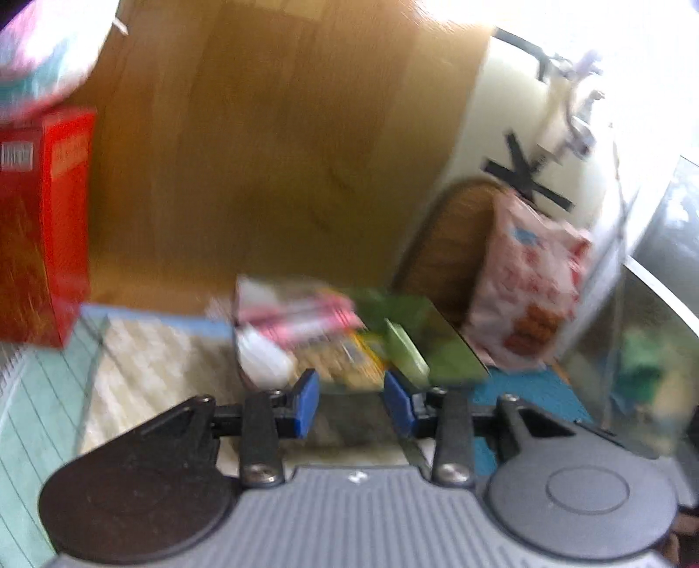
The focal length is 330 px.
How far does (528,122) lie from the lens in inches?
13.06

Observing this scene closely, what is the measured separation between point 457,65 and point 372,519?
0.356m

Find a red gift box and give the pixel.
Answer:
(39, 227)

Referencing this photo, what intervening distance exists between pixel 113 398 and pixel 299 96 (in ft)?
0.951

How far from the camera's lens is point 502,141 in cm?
34.2

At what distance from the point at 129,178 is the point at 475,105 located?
1.212 ft

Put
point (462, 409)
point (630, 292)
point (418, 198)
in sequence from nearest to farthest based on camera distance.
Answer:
point (462, 409) < point (418, 198) < point (630, 292)

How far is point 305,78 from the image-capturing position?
0.752 ft

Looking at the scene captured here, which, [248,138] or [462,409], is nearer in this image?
[462,409]

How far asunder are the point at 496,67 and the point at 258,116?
10.59 inches

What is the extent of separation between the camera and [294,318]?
0.303 m

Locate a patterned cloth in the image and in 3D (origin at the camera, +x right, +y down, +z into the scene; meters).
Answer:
[153, 376], at (-0.167, 0.064, 0.223)

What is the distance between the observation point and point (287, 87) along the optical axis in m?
0.231

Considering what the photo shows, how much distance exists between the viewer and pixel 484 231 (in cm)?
39.1

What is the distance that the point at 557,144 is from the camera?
322 mm

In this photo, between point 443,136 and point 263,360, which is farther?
point 443,136

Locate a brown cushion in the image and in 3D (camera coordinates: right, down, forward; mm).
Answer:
(450, 245), at (118, -67, 394)

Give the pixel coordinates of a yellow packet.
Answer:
[350, 354]

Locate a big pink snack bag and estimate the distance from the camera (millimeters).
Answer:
(529, 284), 370 millimeters

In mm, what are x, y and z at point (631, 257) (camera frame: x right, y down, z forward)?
(529, -79, 454)

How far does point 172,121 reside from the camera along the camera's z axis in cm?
21.6

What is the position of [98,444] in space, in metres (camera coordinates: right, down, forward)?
(-0.179, 0.101, 0.153)

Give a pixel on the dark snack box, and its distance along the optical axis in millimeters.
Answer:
(455,363), 289 millimeters
